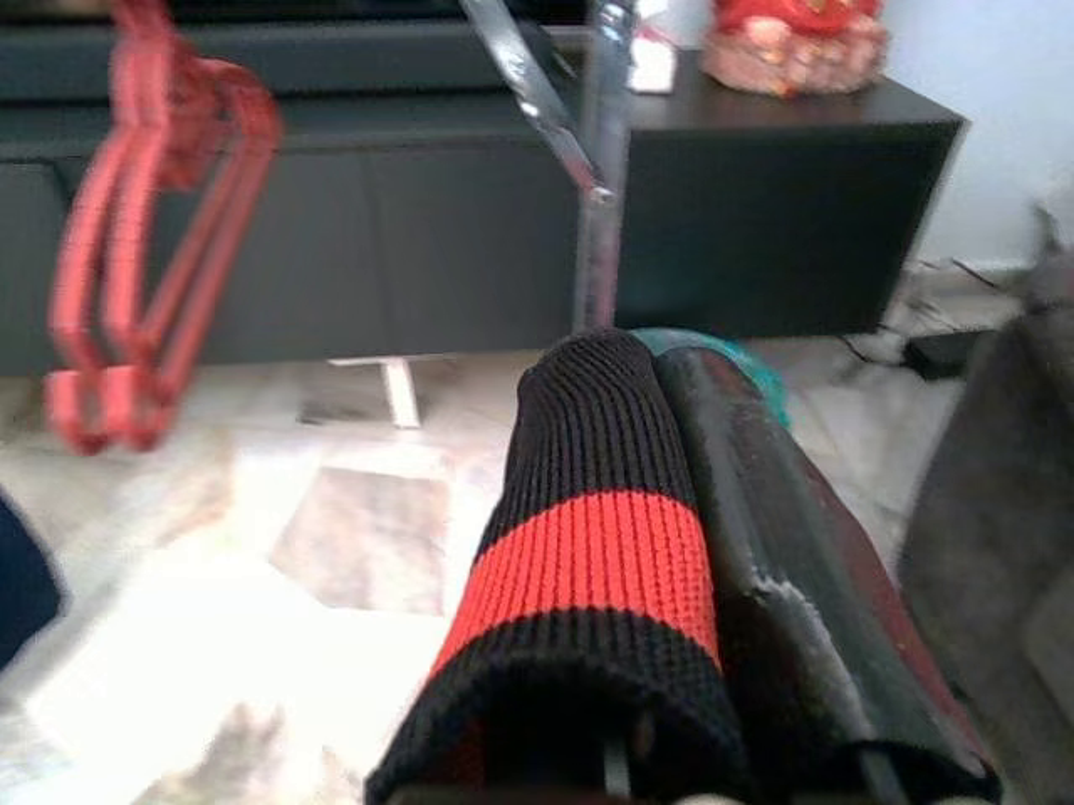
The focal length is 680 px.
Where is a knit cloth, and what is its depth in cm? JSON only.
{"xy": [583, 624], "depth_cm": 6.6}
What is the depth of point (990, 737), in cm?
73.5
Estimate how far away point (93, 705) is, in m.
0.84
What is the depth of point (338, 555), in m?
1.01
